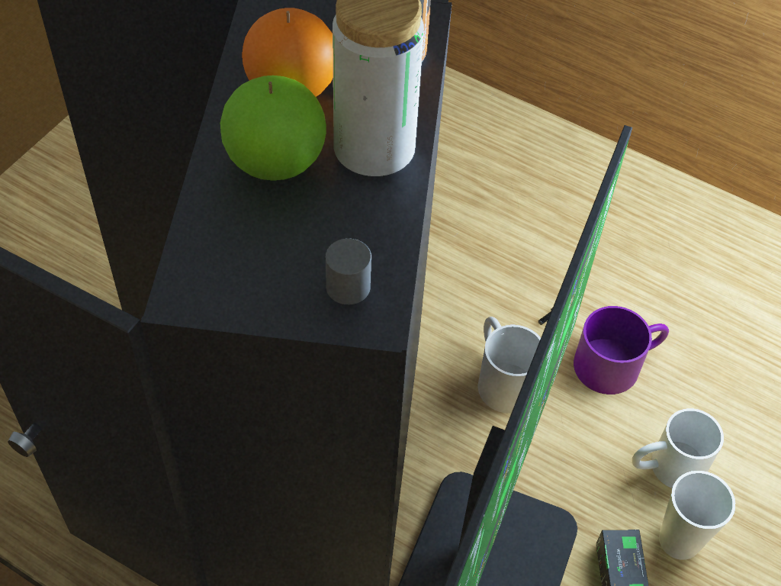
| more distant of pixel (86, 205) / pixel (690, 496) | pixel (86, 205) |
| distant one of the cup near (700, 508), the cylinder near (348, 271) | the cup |
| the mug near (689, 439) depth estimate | 4.6 feet |
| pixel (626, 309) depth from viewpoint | 4.7 feet |
